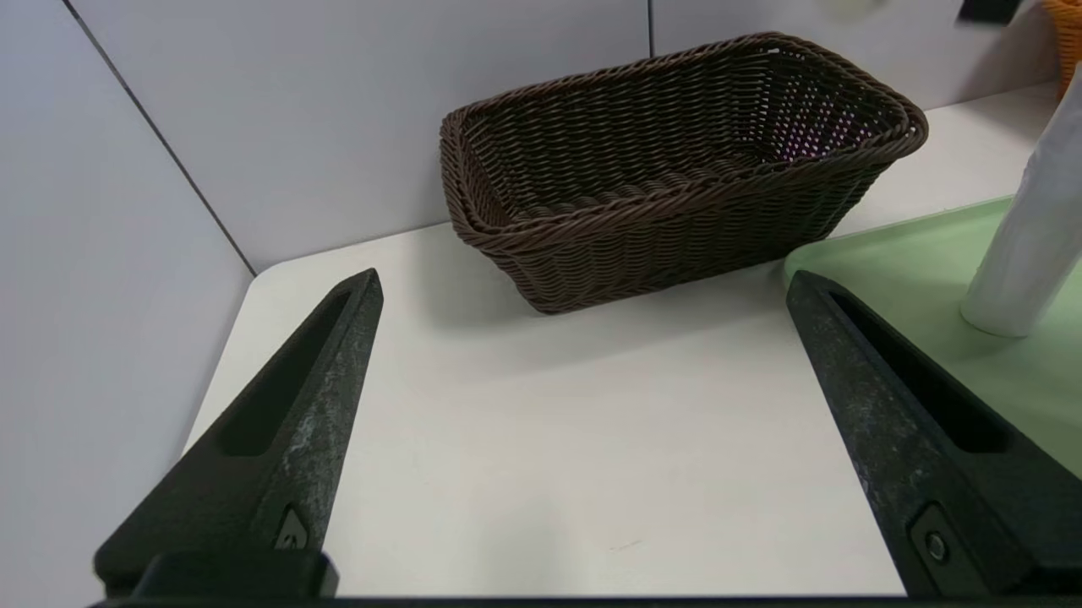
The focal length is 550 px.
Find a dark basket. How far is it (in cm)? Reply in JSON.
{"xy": [676, 169], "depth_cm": 49.2}
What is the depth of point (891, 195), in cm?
42.9
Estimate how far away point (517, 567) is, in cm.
27.2
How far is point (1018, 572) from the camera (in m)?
0.061
